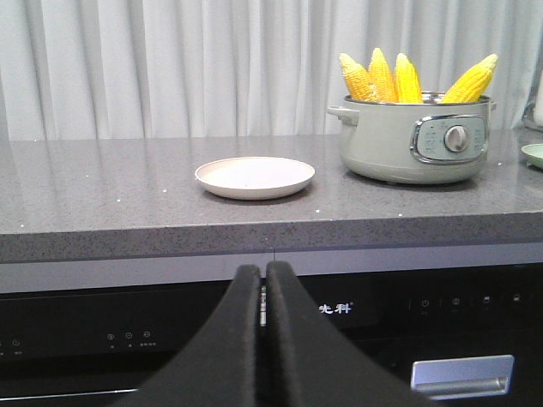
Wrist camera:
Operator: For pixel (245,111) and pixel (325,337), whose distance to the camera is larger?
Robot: Pixel (245,111).
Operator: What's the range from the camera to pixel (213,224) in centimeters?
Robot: 54.7 cm.
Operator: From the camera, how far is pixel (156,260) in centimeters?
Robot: 56.0 cm.
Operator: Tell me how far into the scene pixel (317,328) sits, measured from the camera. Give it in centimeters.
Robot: 8.4 cm.
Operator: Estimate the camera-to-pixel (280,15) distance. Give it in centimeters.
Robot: 106.3 cm.
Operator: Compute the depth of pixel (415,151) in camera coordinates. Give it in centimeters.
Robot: 63.8 cm.
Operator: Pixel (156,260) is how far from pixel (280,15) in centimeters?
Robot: 76.7 cm.
